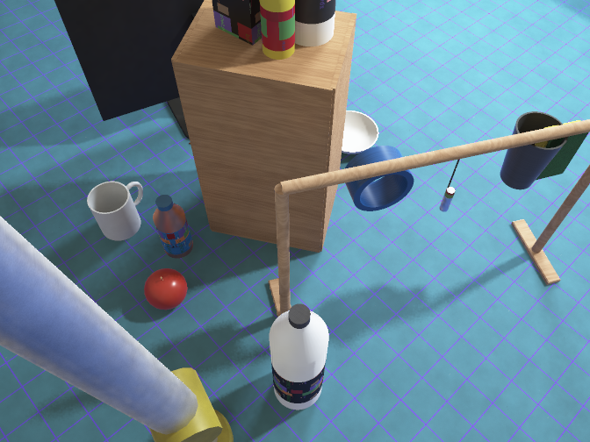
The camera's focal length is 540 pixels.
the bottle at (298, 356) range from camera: 30.2 inches
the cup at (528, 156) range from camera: 31.9 inches
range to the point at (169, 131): 52.8 inches
